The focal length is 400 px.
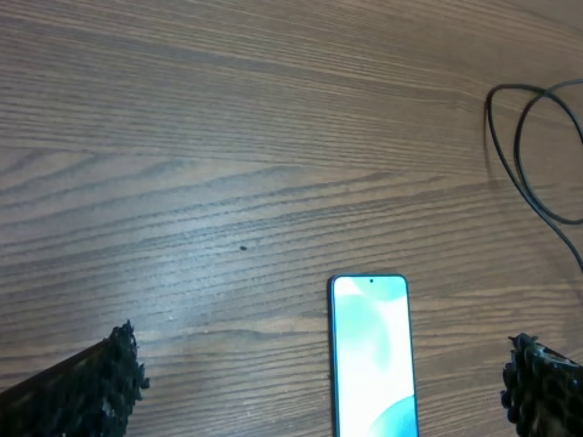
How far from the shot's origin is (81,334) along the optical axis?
0.250m

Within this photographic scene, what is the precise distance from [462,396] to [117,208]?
32.8 cm

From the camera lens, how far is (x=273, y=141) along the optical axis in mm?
326

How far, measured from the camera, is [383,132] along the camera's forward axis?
373mm

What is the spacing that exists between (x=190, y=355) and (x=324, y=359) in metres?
0.101

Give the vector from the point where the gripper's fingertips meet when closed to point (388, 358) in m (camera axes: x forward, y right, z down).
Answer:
(0.222, 0.071, 0.081)

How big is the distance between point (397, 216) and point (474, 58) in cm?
24.2

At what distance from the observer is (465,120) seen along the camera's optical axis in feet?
1.387

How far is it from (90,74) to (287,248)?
18.3cm

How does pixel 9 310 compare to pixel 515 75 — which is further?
pixel 515 75

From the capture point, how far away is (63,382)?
0.245ft

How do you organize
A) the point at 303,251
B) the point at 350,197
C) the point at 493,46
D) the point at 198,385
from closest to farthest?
the point at 198,385
the point at 303,251
the point at 350,197
the point at 493,46

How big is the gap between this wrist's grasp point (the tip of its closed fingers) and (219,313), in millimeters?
199

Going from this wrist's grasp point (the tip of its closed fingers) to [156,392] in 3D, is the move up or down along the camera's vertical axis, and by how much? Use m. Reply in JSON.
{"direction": "down", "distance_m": 0.076}

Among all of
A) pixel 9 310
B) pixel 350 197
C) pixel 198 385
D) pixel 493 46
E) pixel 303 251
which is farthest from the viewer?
pixel 493 46

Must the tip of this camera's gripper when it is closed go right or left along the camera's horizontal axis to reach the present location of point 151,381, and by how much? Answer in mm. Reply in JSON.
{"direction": "left", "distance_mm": 96}

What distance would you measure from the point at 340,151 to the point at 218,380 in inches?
8.22

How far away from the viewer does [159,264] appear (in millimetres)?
274

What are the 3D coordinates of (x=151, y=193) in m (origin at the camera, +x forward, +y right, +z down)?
(0.281, -0.095, -0.017)

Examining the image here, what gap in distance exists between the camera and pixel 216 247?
0.291 metres

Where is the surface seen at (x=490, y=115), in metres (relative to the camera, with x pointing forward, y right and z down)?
(0.440, 0.232, -0.120)

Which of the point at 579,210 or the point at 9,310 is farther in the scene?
the point at 579,210

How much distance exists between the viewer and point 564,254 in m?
0.445

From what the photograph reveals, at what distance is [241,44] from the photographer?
333 millimetres

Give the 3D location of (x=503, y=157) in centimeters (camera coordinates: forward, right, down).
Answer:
(42.5, 24.0, -7.0)

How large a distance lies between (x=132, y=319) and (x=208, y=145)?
0.437 ft

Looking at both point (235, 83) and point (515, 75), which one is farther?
point (515, 75)
